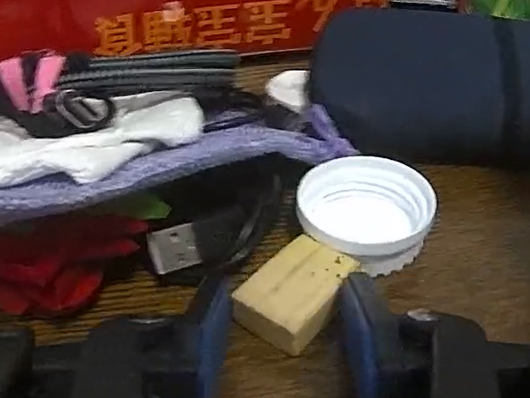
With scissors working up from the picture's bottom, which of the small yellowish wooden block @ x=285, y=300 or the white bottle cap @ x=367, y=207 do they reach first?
The small yellowish wooden block.
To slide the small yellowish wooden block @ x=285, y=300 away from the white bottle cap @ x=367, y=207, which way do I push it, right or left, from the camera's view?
Left.
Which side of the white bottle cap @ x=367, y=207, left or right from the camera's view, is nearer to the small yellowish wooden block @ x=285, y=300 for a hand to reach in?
Left.
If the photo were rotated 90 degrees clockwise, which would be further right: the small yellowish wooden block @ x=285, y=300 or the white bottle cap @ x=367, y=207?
The white bottle cap.
